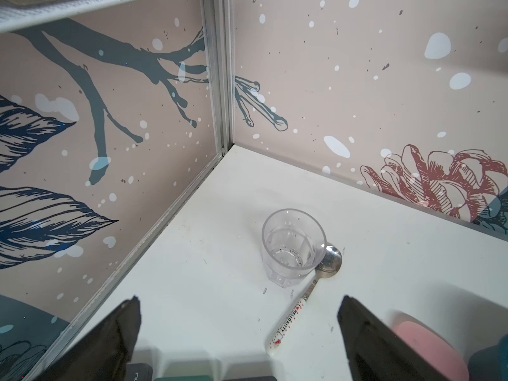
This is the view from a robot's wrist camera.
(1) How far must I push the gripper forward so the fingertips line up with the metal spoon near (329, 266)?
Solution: about 0.176 meters
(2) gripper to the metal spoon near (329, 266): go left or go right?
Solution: right
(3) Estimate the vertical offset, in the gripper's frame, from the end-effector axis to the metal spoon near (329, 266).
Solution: down: 0.160 meters
